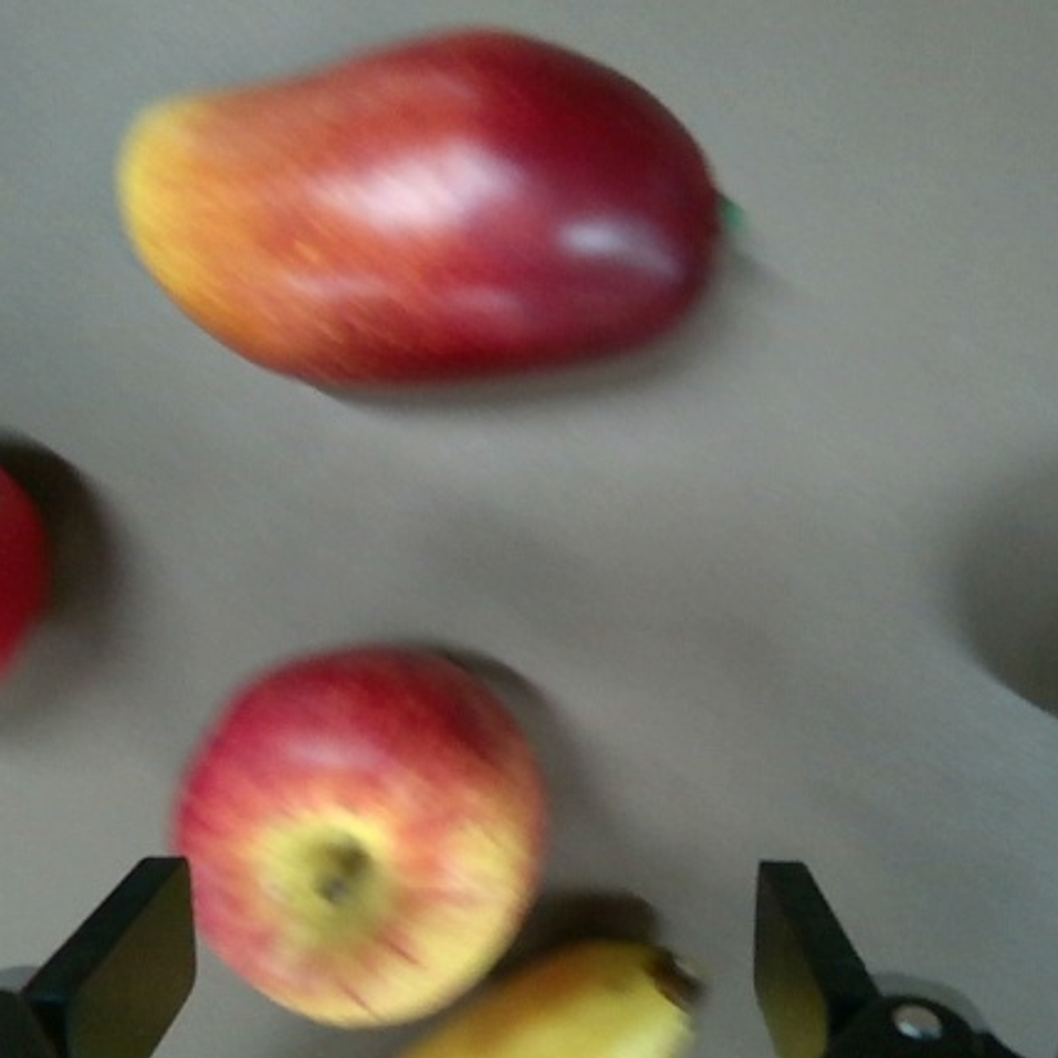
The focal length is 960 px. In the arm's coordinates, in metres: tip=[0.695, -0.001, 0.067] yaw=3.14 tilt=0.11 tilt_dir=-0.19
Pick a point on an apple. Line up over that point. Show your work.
Apple: at (359, 812)
Spot straight below the gripper: (482, 892)
Error right in the image ≈ -0.021 m
Error up in the image ≈ 0.016 m
Image right, in the arm's axes = (cos(yaw), sin(yaw)) = (cos(3.14), sin(3.14)) = (-1.000, 0.002)
Image up, in the arm's axes = (-sin(yaw), cos(yaw)) = (-0.002, -1.000)
Move = error right × image right + error up × image up = -0.021 × (-1.000, 0.002) + 0.016 × (-0.002, -1.000) = (0.021, -0.016) m
Goal = tip + move = (0.695, -0.001) + (0.021, -0.016) = (0.716, -0.017) m
Distance to move = √(0.021² + (-0.016)²) = 0.026 m
Lined up before the move (within 0.02 m)? 0.026 ≥ 0.02, so no
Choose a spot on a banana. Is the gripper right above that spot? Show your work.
Banana: at (567, 1046)
Spot straight below the gripper: (482, 892)
Error right in the image ≈ 0.012 m
Error up in the image ≈ -0.049 m
Image right, in the arm's axes = (cos(yaw), sin(yaw)) = (cos(3.14), sin(3.14)) = (-1.000, 0.002)
Image up, in the arm's axes = (-sin(yaw), cos(yaw)) = (-0.002, -1.000)
Move = error right × image right + error up × image up = 0.012 × (-1.000, 0.002) + (-0.049) × (-0.002, -1.000) = (-0.012, 0.049) m
Goal = tip + move = (0.695, -0.001) + (-0.012, 0.049) = (0.683, 0.048) m
Distance to move = √((-0.012)² + 0.049²) = 0.050 m
Lined up (within 0.02 m)? 0.050 ≥ 0.02, so no
